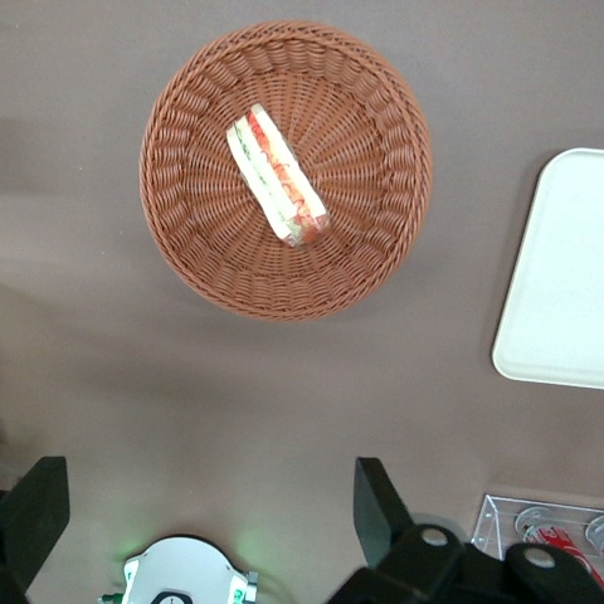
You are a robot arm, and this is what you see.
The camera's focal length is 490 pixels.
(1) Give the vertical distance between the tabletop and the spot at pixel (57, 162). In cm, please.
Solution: 0 centimetres
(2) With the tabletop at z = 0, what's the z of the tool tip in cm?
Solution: 43 centimetres
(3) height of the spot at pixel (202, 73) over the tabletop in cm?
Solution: 4 centimetres
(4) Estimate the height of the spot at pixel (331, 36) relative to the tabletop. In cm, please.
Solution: 5 centimetres
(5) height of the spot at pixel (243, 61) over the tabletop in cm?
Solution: 3 centimetres
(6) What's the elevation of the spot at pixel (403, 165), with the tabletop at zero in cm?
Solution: 3 centimetres
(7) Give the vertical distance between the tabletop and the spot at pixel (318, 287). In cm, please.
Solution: 3 centimetres
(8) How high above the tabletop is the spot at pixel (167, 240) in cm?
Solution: 5 centimetres
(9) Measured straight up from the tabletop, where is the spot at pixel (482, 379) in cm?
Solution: 0 centimetres
